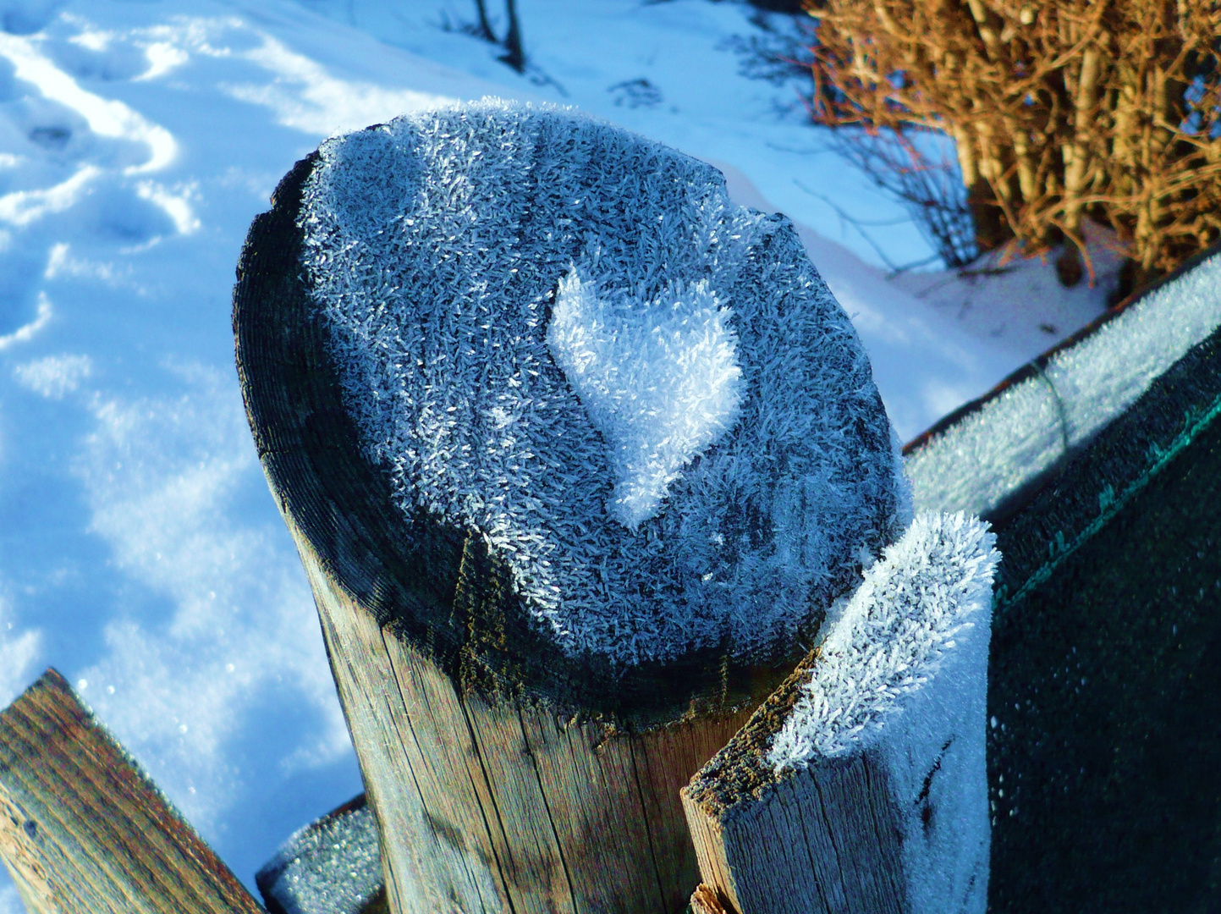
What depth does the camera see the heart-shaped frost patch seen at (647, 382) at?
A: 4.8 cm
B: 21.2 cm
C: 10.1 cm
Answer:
B
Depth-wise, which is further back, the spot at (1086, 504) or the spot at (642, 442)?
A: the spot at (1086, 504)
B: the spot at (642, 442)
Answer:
A
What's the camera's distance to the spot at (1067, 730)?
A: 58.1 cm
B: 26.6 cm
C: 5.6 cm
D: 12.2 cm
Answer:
B
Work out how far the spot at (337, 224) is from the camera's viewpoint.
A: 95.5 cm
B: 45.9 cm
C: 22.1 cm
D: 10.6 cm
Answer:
C
